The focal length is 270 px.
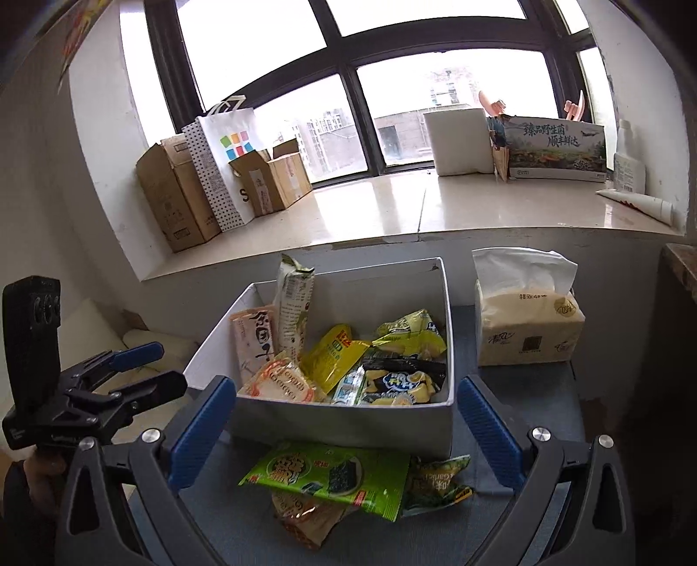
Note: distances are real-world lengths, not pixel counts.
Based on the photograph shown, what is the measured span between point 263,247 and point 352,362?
12.23 inches

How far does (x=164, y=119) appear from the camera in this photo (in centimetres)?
77.0

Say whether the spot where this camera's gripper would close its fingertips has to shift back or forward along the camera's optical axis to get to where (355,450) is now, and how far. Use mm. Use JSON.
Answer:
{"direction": "forward", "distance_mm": 96}

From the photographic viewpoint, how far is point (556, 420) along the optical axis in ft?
0.663

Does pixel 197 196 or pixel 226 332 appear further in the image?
pixel 197 196

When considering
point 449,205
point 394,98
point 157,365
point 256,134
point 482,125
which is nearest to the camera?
point 449,205

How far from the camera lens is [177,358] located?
764 mm

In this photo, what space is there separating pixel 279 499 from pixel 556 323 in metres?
0.340

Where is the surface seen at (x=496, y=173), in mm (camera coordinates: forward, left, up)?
(554, -396, 330)

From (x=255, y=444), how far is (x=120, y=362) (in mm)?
201

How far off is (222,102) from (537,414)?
3.544 feet

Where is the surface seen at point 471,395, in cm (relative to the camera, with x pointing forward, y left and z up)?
(9.3, -5.1, -3.7)

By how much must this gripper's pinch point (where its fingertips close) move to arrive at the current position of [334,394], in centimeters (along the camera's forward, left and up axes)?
(19.5, 1.2, -8.1)

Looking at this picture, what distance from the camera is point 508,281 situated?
26.6cm

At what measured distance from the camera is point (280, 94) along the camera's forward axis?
2.428 feet

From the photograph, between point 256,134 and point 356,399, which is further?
point 256,134

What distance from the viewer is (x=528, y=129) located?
40.1 cm

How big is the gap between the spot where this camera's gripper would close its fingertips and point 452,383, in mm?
87

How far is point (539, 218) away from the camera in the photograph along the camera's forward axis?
31.0cm

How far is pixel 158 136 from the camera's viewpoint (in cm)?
75.6

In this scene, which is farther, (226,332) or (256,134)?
(256,134)

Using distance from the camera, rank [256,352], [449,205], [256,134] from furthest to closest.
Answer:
[256,134]
[449,205]
[256,352]

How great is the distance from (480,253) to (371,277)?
5.62 inches

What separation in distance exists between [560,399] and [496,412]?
25.6 cm

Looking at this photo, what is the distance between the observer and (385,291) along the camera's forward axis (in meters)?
0.353

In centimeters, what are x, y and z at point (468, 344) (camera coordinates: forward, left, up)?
(33.8, -17.3, -5.9)

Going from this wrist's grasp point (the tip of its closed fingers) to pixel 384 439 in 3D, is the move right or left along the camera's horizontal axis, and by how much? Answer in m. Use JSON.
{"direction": "right", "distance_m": 0.033}
